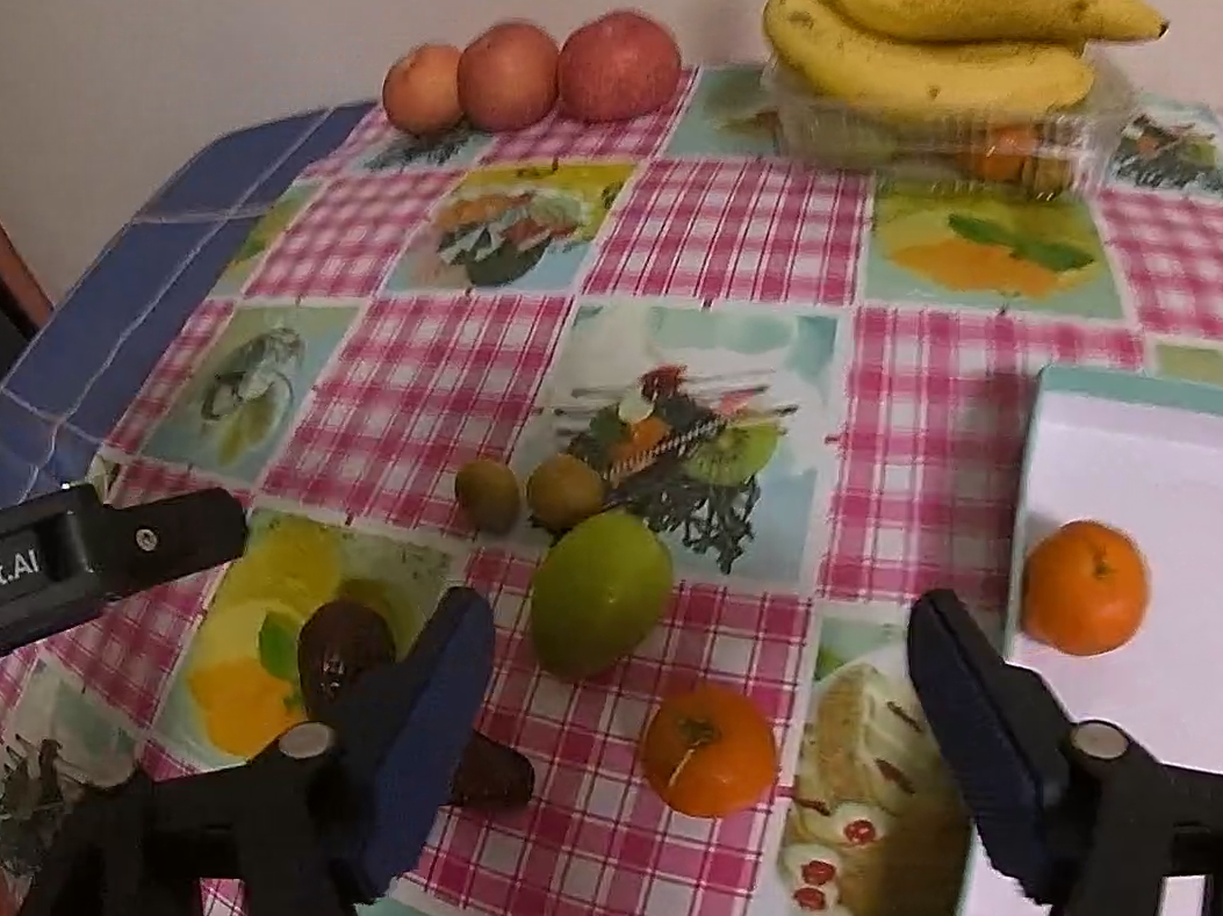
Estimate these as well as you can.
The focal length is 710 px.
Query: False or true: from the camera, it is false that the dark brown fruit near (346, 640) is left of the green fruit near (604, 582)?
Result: False.
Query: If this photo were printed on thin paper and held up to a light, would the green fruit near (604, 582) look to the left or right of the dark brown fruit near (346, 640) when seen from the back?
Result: Left.
